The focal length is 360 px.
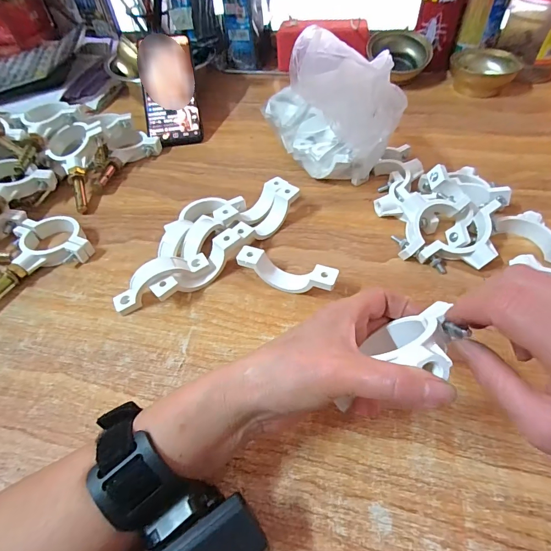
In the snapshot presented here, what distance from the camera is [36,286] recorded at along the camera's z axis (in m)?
0.354

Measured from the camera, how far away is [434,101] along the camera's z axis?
21.90 inches

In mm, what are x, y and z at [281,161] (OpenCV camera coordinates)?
(7, -146, 467)

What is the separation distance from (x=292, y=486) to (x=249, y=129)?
455 millimetres

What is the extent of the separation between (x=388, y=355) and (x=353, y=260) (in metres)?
0.171

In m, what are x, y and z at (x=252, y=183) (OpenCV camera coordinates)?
(-0.028, -0.112, 0.444)

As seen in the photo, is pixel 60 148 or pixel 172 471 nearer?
pixel 172 471

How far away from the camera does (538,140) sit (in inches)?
18.27

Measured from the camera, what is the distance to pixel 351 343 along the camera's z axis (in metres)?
0.192

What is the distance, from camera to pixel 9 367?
0.970ft

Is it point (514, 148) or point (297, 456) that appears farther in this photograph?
point (514, 148)

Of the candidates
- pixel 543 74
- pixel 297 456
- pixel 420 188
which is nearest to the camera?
pixel 297 456

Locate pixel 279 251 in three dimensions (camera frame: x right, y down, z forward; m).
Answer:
(0.004, -0.024, 0.364)

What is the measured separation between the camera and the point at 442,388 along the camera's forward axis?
16.6 cm

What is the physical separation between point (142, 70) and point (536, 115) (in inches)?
22.05

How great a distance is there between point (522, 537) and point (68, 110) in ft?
1.950

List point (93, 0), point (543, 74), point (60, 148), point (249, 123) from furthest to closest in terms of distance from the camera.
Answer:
1. point (93, 0)
2. point (543, 74)
3. point (249, 123)
4. point (60, 148)

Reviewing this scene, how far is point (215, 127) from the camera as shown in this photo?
0.540m

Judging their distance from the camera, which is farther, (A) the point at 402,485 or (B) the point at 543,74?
(B) the point at 543,74

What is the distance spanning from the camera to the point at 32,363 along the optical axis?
29.7 cm

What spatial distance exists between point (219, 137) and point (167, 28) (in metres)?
0.293

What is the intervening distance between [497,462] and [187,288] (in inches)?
10.31

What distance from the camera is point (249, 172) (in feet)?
1.504
